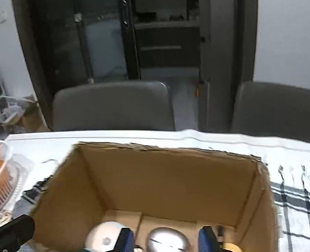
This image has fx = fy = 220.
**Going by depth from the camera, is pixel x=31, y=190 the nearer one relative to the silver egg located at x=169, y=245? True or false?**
False

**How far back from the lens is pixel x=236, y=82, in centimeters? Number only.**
141.9

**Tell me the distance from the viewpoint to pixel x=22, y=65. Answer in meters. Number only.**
1.417

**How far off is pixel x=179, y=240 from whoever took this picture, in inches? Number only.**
10.3

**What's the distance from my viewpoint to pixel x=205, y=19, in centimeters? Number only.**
130.3

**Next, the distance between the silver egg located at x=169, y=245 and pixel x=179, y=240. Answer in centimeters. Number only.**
1.7

